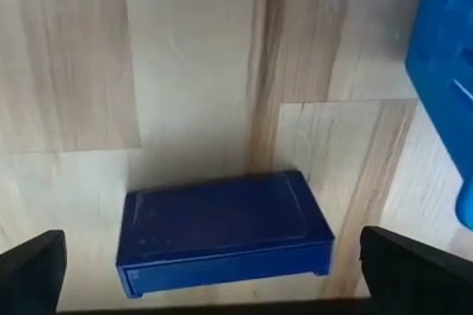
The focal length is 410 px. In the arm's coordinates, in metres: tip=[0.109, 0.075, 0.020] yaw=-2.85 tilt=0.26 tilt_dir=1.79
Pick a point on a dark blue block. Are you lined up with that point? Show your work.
Dark blue block: pixel (224, 231)
Where the gripper would land: (219, 209)
Gap right in the image ≈ 0.001 m
Gap up in the image ≈ -0.004 m
Image right, in the arm's axes = (cos(yaw), sin(yaw)) = (cos(-2.85), sin(-2.85)) = (-0.958, -0.287)
Image up, in the arm's axes = (-sin(yaw), cos(yaw)) = (0.287, -0.958)
Move = gap right * image right + gap up * image up = 0.001 * (-0.958, -0.287) + (-0.004) * (0.287, -0.958) = (-0.002, 0.004) m
Goal = tip + move = (0.109, 0.075) + (-0.002, 0.004) = (0.107, 0.079) m
Length of the move = sqrt((-0.002)^2 + 0.004^2) = 0.004 m
Lined up (within 0.02 m)? 0.004 < 0.02, so yes
